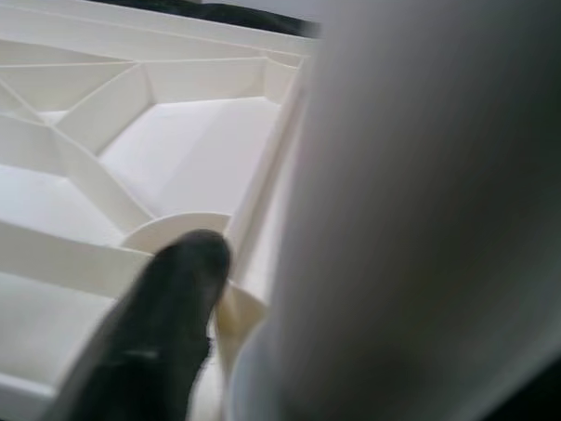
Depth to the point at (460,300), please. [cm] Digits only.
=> 6.3
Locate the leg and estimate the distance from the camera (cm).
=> (411,217), 5.3 cm
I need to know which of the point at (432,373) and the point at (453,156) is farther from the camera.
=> point at (432,373)
